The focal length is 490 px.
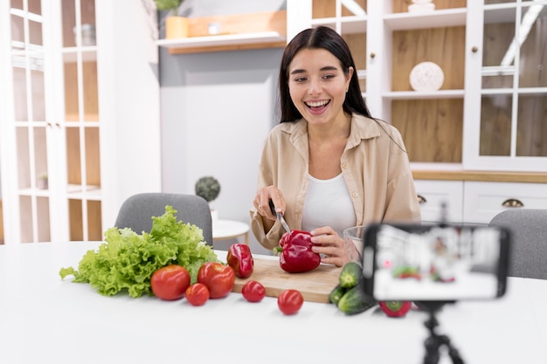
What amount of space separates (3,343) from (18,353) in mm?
59

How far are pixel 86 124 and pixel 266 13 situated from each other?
1355 mm

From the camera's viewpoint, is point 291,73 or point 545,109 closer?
point 291,73

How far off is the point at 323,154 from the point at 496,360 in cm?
113

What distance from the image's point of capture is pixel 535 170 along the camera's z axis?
99.9 inches

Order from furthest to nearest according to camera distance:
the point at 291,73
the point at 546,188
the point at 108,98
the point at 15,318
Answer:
the point at 108,98 → the point at 546,188 → the point at 291,73 → the point at 15,318

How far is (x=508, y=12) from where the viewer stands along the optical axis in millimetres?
2527

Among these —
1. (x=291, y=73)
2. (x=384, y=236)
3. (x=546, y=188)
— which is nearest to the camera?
(x=384, y=236)

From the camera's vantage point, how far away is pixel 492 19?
8.37ft

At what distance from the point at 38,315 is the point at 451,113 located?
8.30 feet

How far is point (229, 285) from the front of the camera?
1080mm

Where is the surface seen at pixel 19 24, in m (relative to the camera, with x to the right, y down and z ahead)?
(-1.70, -1.05, 3.30)

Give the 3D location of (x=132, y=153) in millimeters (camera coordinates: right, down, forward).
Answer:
(-931, -190, 3250)

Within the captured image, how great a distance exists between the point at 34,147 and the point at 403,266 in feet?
11.0

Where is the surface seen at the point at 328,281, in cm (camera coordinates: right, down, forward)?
(13, 23, 114)

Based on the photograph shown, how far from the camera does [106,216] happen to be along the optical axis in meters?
3.15

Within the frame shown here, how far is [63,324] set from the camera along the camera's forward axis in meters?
0.95

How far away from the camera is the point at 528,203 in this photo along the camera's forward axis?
8.05 feet

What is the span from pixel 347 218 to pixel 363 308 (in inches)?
30.3

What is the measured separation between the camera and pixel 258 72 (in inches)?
127

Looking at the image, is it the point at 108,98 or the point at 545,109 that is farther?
the point at 108,98

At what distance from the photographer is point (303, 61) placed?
1672 millimetres

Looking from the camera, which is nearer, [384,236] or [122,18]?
[384,236]
